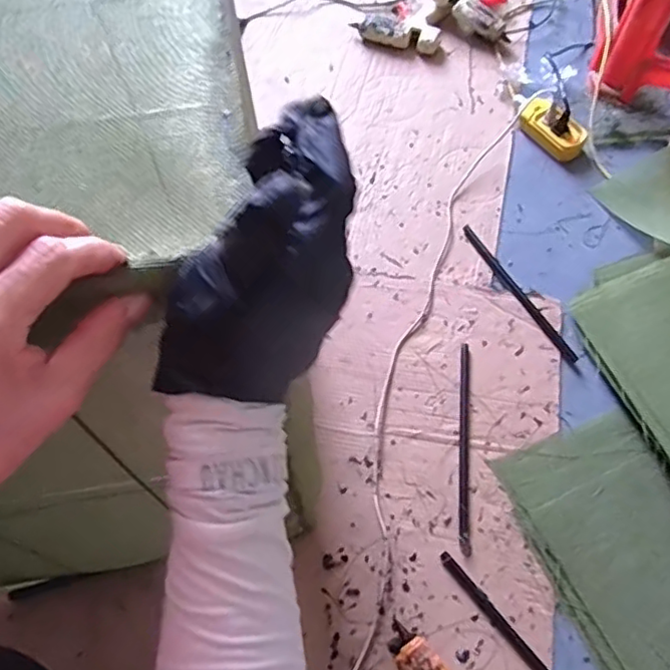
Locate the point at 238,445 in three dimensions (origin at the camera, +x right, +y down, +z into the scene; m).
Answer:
(-0.044, 0.051, 0.282)

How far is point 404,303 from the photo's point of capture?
90.8cm

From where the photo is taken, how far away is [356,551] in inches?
29.33

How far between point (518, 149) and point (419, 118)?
0.597 feet

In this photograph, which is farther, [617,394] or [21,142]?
[617,394]

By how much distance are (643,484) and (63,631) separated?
718 millimetres

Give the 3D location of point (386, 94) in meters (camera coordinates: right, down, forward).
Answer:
(0.095, -0.440, 1.134)

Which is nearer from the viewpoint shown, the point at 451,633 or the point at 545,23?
the point at 451,633

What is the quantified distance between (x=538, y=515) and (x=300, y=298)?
58.8 centimetres

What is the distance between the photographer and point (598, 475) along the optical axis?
0.76 meters

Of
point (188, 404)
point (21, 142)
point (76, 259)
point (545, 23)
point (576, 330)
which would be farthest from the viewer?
point (545, 23)

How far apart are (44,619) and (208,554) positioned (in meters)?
0.60

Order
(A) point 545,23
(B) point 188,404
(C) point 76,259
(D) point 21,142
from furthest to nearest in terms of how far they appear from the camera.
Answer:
(A) point 545,23 → (D) point 21,142 → (B) point 188,404 → (C) point 76,259

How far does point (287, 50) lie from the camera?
1196 millimetres

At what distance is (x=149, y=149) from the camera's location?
1.004ft

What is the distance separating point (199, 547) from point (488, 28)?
1.14m

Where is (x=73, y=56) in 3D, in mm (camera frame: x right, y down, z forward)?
(-144, -153, 340)

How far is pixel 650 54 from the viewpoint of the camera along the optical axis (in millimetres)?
1017

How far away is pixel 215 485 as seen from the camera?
0.28m

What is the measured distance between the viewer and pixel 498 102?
109.8 cm

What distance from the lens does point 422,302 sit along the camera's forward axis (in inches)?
35.72

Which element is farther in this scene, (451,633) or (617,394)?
(617,394)

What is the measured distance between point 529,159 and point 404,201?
226 mm
